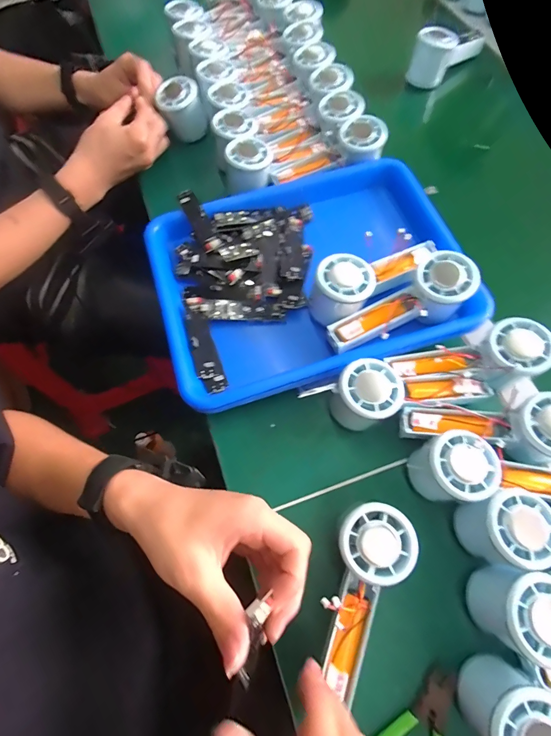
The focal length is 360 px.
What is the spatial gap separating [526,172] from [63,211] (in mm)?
925

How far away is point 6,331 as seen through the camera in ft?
1.969

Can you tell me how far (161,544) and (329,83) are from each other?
591 millimetres

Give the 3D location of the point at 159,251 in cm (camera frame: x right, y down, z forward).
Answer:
(-13.8, -13.9, 42.8)

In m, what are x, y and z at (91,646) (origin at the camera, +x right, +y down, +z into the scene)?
(-0.141, 0.213, 0.275)

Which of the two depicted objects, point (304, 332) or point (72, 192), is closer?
point (304, 332)

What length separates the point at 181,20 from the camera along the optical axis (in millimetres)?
566

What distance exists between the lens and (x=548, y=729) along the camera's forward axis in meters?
0.228

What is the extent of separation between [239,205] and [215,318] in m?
0.155

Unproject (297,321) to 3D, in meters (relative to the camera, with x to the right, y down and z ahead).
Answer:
(0.025, -0.053, 0.406)

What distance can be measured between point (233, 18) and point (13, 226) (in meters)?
0.495

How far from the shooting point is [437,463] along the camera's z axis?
0.298 meters

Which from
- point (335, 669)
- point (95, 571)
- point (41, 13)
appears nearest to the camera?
point (335, 669)

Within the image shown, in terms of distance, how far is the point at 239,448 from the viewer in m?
0.363

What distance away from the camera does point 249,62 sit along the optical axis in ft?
1.800

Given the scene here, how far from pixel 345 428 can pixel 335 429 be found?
10mm

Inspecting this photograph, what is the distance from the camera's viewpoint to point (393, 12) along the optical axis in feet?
5.190

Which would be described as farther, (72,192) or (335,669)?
(72,192)

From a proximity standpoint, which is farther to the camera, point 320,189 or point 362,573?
point 320,189

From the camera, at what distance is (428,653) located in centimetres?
29.7

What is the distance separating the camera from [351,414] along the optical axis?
373 mm

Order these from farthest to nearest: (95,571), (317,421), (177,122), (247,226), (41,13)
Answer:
(41,13) > (177,122) > (247,226) > (317,421) > (95,571)

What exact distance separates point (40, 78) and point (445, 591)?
86.3 centimetres
